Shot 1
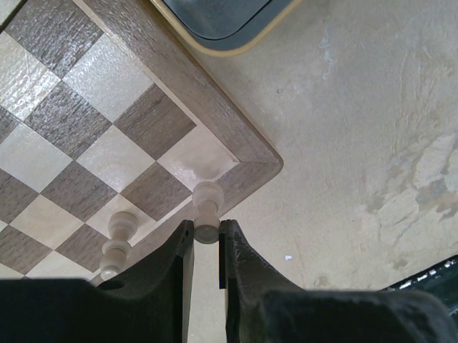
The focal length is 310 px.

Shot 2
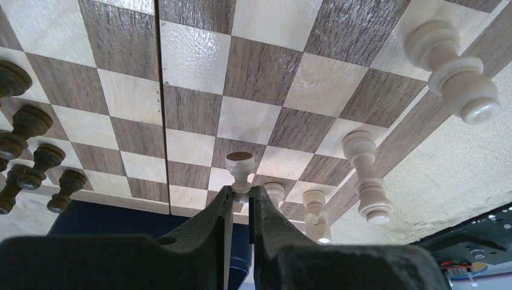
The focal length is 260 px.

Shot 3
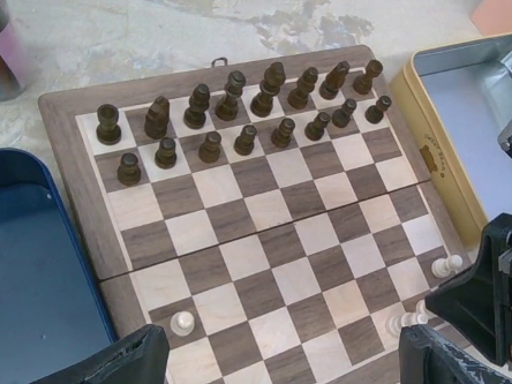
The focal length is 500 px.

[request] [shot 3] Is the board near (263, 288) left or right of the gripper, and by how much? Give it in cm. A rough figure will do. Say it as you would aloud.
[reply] Left by three centimetres
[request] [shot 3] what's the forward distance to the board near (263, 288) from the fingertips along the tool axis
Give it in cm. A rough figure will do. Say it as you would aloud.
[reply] Fourteen centimetres
